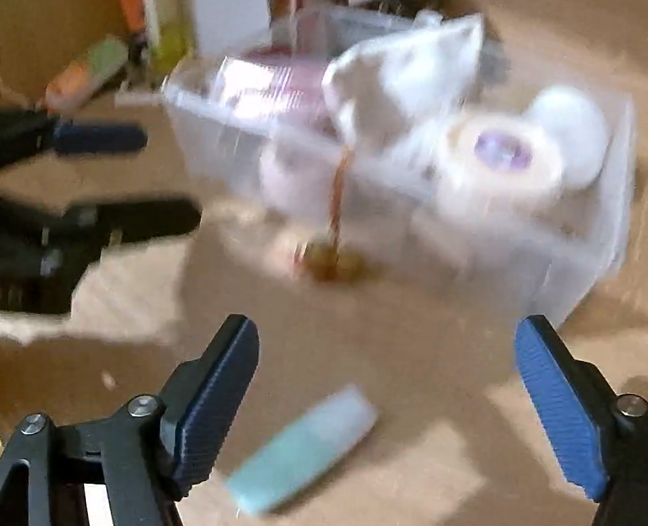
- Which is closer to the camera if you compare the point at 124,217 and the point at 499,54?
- The point at 124,217
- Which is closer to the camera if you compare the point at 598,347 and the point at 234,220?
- The point at 598,347
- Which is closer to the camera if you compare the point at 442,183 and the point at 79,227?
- The point at 79,227
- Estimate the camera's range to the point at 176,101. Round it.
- Around 9 in
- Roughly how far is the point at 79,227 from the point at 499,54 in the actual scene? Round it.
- Around 10 in
